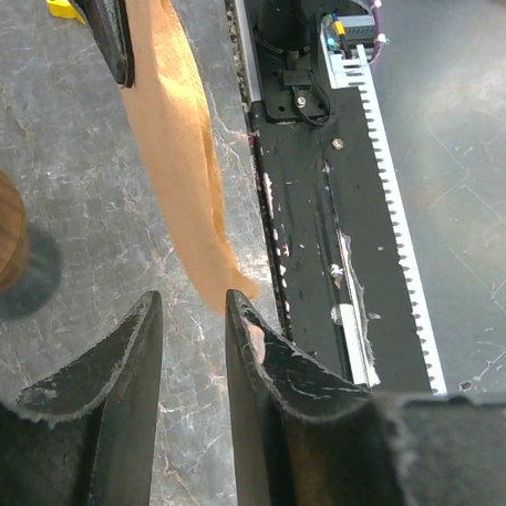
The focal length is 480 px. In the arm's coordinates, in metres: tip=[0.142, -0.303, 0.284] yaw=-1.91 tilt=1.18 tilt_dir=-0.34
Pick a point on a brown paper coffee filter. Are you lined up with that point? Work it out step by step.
Brown paper coffee filter: pixel (165, 101)
Where the gripper would land if lowered straight down: (194, 356)
Offset right in the picture ≈ -0.006 m
Offset up in the picture ≈ 0.044 m
Picture right, in the arm's axes = (cos(yaw), sin(yaw)) = (cos(-1.91), sin(-1.91)) = (-0.333, -0.943)
Picture up, in the arm's axes = (-sin(yaw), cos(yaw)) = (0.943, -0.333)
Move = offset right · picture right + offset up · picture up = -0.006 · (-0.333, -0.943) + 0.044 · (0.943, -0.333) = (0.043, -0.009) m
New position = tip + move = (0.142, -0.303) + (0.043, -0.009) = (0.185, -0.312) m
Distance to move = √(0.043² + (-0.009)²) = 0.044 m
Lined up (within 0.02 m)? 0.044 ≥ 0.02, so no
